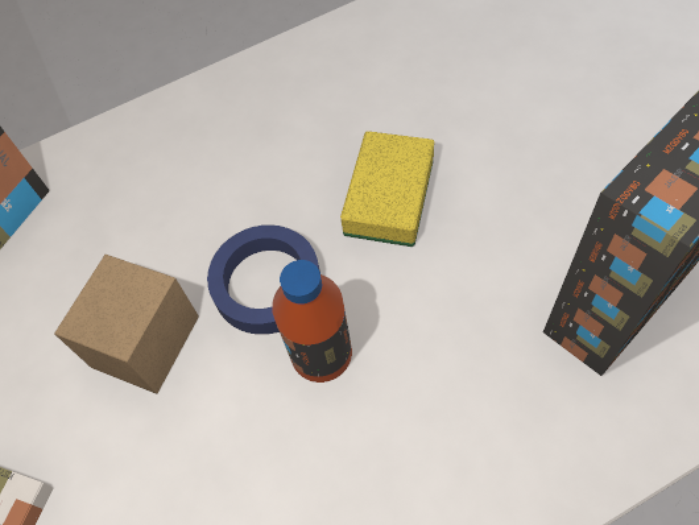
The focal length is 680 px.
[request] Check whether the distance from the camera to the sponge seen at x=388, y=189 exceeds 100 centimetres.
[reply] no
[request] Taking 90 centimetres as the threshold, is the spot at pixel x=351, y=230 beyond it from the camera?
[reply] no
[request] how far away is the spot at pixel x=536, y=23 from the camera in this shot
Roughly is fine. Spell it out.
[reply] eighty-one centimetres
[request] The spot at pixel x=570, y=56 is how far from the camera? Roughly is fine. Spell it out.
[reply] seventy-eight centimetres
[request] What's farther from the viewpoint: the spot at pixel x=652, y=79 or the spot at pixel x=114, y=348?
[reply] the spot at pixel x=652, y=79
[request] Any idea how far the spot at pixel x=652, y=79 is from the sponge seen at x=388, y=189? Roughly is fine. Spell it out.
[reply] thirty-three centimetres
